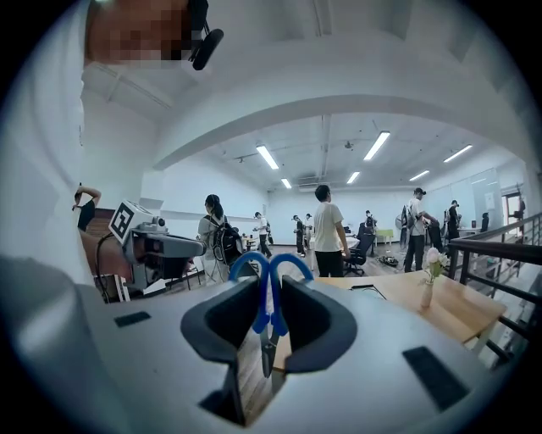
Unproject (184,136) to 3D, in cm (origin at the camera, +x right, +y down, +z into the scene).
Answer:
(-105.3, -97.0, 124.3)

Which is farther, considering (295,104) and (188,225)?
(188,225)

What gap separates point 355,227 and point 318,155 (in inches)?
145.99

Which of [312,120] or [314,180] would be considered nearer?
[312,120]

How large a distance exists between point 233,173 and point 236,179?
0.819ft

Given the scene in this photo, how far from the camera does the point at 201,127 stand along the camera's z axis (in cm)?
113.3

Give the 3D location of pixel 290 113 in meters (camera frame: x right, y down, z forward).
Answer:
(0.180, -0.874, 0.916)

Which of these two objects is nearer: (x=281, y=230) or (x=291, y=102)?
(x=291, y=102)

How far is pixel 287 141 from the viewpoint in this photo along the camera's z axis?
10.267 ft

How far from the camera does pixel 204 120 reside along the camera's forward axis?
3.692 feet

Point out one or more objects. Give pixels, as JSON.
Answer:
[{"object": "blue-handled scissors", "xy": [269, 286]}]

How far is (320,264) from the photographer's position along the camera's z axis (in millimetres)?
1633

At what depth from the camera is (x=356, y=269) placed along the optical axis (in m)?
2.335

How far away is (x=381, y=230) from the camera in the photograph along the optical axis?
449.0 cm

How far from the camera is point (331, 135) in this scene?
3.004m

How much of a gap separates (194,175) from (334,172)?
18.051ft

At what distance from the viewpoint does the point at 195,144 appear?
1.244m

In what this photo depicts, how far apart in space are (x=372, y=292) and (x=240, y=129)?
160.9 cm
